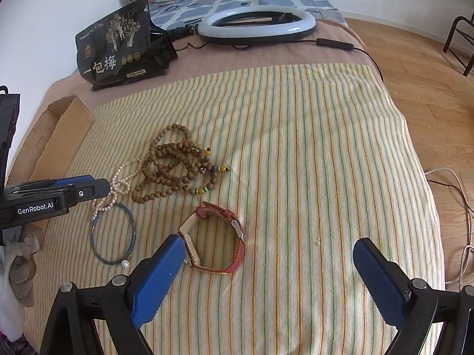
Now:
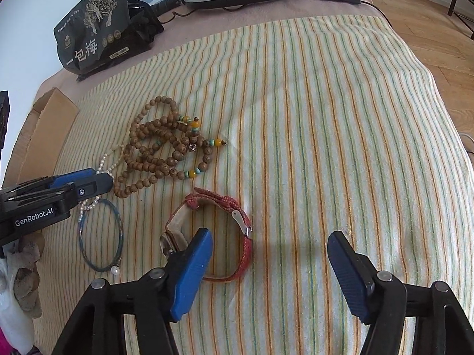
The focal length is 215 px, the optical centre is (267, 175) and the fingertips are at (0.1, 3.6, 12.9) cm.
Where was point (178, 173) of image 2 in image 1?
[190, 189]
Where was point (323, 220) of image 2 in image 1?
[299, 233]
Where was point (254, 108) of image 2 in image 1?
[253, 144]
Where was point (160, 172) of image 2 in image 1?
[176, 187]
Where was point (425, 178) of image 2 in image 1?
[384, 206]
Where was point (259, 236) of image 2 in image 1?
[250, 242]
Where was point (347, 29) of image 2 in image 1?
[336, 78]
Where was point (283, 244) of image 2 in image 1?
[268, 249]
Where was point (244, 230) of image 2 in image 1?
[240, 235]
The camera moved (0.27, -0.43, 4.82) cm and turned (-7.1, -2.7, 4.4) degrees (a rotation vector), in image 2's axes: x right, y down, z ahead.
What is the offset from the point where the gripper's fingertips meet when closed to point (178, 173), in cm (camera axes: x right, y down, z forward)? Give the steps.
Same point in image 1: (190, 189)
Lens distortion: small
Corrected for the turn = (190, 189) rotated by (7.1, 2.7, -4.4) degrees = (202, 168)
Shift in x = 202 - 178 = 24 px
Pixels from centre = 202 - 267 = -65 px
Depth = (focal length × move right - pixels from centre × move ahead) / shift = (215 × 0.27 - (-65) × 4.82) / 24 = (58.05 - (-313.3)) / 24 = 371.35 / 24 = 15.5 cm
Right of the camera ≈ -6.8 cm
Down from the camera ≈ -0.2 cm
From the fingertips = (right, down, depth) - fingertips = (-6.8, -0.2, 15.5) - (0.1, 3.6, 12.9) = (-6.9, -3.8, 2.6) cm
Between the fingers? no
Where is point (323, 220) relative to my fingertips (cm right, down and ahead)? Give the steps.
Same point in image 1: (299, 233)
Lens distortion: small
Corrected for the turn = (299, 233) rotated by (7.1, 2.7, -4.4) degrees = (312, 203)
Shift in y = 203 - 220 = -17 px
Pixels from centre = 203 - 175 = 28 px
Depth = (focal length × move down - pixels from centre × move ahead) / shift = (215 × (-0.43) - 28 × 4.82) / (-17) = (-92.45 - 134.96) / (-17) = -227.41 / (-17) = 13.4 cm
Right of the camera ≈ 3.7 cm
Down from the camera ≈ 2.9 cm
From the fingertips = (right, down, depth) - fingertips = (3.7, 2.9, 13.4) - (0.1, 3.6, 12.9) = (3.6, -0.7, 0.5) cm
Between the fingers? maybe
